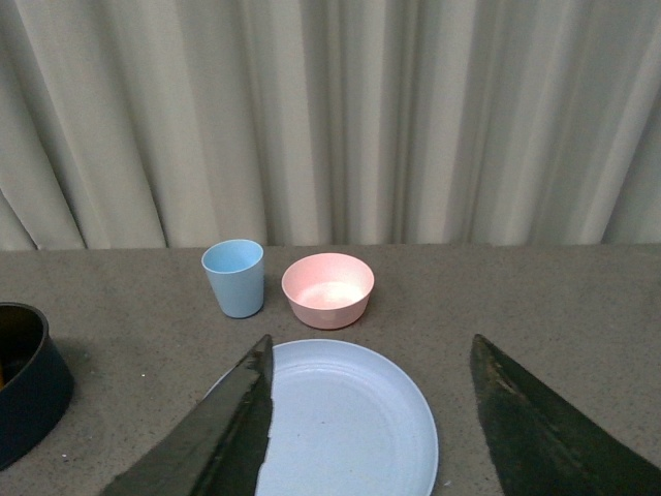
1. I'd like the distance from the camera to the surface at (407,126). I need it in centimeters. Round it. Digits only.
63
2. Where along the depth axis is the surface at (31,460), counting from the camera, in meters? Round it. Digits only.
0.39
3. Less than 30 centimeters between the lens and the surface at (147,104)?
No
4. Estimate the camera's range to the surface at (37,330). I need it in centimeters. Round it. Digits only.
45
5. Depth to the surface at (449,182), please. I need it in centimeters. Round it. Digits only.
64
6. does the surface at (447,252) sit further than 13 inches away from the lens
Yes
